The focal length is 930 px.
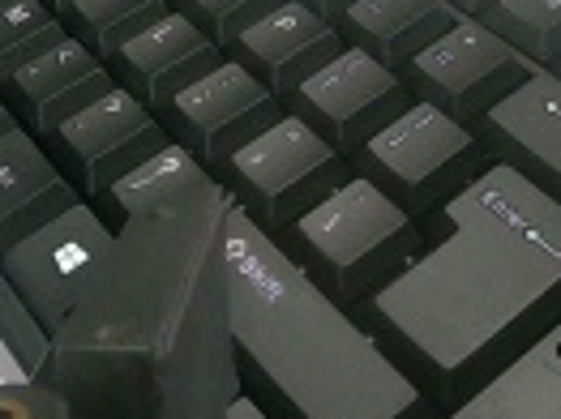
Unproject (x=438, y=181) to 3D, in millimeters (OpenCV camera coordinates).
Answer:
(26, -5, 152)

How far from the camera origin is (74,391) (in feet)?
0.237

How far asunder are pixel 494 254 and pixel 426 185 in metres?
0.017

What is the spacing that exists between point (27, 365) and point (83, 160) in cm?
3.9

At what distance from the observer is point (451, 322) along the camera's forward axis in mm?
135

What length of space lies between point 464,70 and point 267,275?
5.2 centimetres

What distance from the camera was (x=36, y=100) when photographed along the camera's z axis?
176 mm

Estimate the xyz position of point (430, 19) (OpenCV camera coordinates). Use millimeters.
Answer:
(29, -36, 174)

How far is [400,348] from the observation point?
137 millimetres

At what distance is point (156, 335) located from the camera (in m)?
0.073

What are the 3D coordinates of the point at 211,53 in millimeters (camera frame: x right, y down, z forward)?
(-13, -30, 178)

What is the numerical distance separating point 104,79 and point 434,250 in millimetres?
72

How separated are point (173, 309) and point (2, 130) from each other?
0.108 meters

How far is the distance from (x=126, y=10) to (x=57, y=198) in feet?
0.149

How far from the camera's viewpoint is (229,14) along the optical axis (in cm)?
18.3

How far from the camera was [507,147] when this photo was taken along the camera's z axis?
0.155 m

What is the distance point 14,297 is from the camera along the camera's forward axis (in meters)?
0.155

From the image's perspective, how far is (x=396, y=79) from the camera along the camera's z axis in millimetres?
171
